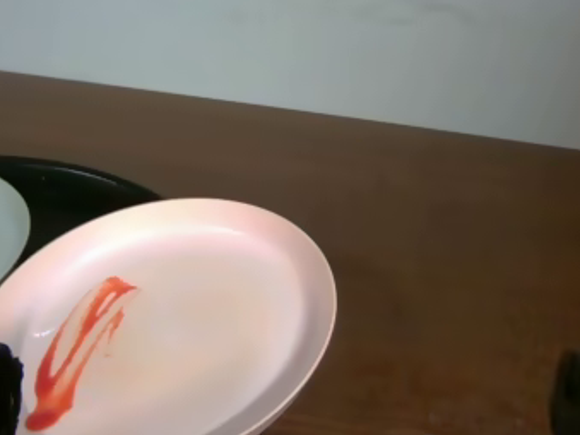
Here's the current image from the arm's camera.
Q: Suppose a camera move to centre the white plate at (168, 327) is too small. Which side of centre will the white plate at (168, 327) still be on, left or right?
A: left
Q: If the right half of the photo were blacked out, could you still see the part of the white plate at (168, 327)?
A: yes
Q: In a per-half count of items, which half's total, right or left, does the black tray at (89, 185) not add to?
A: right
